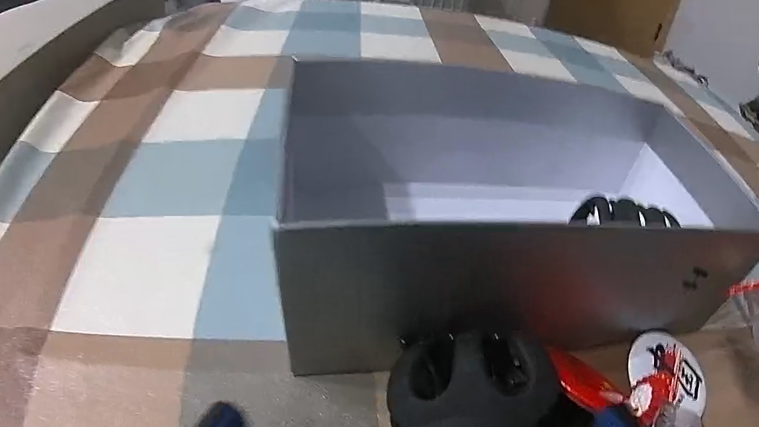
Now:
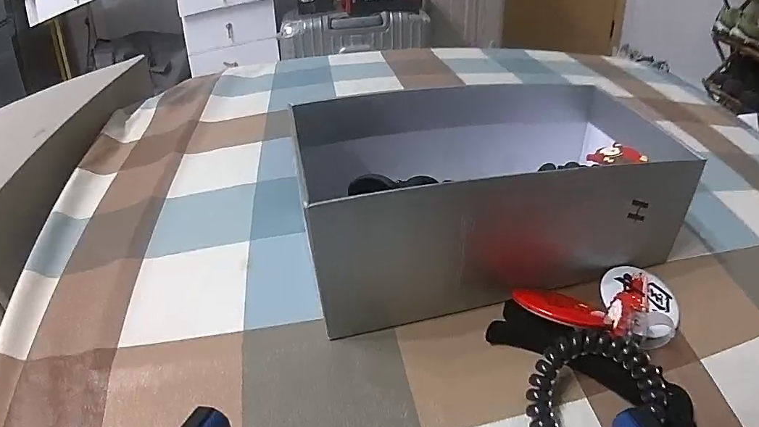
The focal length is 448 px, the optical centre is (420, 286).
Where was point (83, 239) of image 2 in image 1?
[43, 180]
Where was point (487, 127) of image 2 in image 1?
[531, 127]
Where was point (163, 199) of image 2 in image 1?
[137, 143]
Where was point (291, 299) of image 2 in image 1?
[253, 307]
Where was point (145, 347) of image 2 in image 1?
[80, 337]
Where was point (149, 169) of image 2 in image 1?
[133, 103]
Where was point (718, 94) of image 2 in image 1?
[753, 123]
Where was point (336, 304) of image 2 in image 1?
[302, 340]
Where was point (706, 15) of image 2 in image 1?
[758, 42]
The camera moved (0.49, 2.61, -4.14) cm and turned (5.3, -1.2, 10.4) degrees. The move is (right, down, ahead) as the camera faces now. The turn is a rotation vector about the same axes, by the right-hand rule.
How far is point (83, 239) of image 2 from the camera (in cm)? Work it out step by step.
Match in image 1: (43, 180)
Lens distortion: too large to triangulate
Depth by eye: about 22.4 cm
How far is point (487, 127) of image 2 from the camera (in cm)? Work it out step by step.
Match in image 1: (531, 127)
Lens distortion: too large to triangulate
Depth by eye: about 24.0 cm
